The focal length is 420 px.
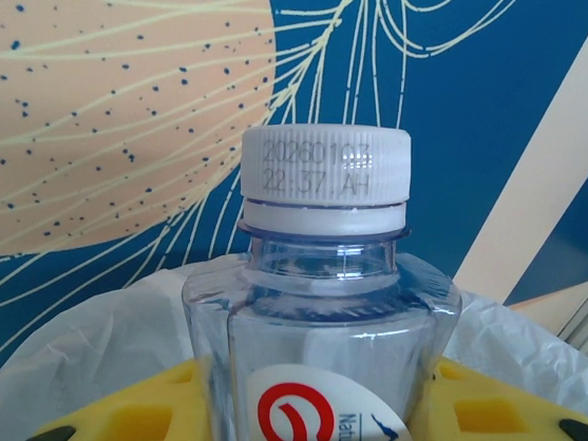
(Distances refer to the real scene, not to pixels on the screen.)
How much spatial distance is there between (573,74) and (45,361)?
13.46 inches

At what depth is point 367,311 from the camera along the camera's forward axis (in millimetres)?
67

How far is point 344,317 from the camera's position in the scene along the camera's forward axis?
6.5 centimetres

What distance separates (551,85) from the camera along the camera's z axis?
274 millimetres

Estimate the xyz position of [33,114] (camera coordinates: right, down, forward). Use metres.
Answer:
(-0.094, -0.038, 0.152)

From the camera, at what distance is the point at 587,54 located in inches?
10.72

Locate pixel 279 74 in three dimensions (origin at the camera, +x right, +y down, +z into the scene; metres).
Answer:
(-0.006, -0.065, 0.185)

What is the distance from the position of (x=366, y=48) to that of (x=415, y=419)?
0.173m

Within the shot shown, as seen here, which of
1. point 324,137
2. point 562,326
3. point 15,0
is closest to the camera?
point 324,137

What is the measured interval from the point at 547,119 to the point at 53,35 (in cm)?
30.7

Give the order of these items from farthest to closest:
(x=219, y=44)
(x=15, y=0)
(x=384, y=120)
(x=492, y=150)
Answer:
(x=492, y=150) → (x=384, y=120) → (x=219, y=44) → (x=15, y=0)

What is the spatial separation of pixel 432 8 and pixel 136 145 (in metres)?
0.153

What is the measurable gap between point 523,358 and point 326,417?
16.3 centimetres

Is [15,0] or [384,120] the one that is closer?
[15,0]

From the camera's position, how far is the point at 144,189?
18.8cm

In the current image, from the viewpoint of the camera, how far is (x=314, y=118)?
0.678 ft

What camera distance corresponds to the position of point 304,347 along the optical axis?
0.062m

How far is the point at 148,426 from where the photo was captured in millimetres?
72

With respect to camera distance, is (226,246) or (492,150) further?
(492,150)

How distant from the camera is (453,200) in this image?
30.0 cm

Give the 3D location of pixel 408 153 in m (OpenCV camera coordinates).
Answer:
(0.021, -0.013, 0.077)

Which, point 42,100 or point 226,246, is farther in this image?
point 226,246

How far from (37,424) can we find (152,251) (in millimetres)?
91
